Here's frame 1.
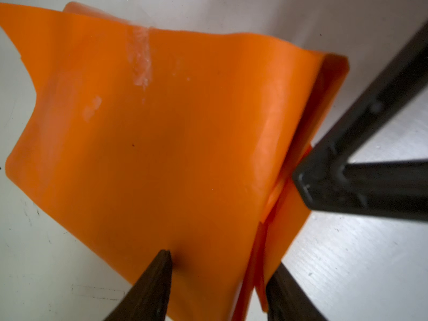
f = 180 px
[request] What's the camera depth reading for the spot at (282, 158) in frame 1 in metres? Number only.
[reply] 0.074
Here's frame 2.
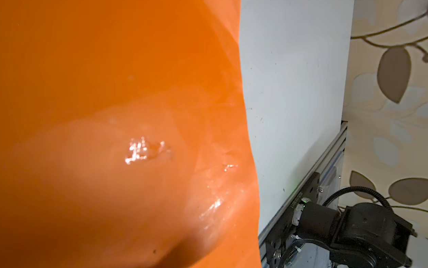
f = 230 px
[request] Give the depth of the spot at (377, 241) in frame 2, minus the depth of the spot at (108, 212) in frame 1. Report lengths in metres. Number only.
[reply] 0.168
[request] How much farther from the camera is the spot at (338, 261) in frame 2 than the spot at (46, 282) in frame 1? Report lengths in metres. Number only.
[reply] 0.054
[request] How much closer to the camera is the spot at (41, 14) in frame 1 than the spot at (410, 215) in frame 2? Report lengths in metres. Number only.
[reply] 0.453
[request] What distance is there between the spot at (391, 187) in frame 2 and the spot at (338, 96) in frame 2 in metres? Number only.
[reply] 0.301
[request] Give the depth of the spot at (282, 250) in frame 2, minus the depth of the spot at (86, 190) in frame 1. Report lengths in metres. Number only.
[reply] 0.231
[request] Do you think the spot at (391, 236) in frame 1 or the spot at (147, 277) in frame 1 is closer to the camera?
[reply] spot at (147, 277) in frame 1
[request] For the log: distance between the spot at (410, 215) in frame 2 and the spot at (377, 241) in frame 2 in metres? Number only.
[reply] 0.417
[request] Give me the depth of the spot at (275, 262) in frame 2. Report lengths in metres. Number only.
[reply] 0.352
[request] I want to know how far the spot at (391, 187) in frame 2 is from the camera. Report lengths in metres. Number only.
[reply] 0.589
